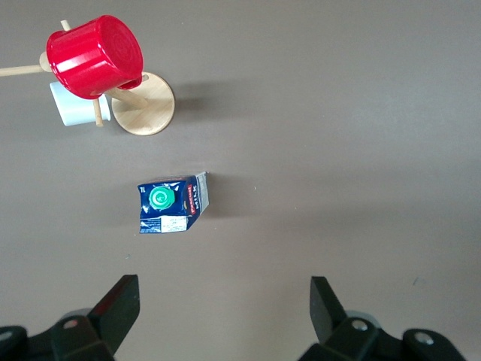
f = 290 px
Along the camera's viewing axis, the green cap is 16.1 inches out.
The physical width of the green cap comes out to 1.4 inches.
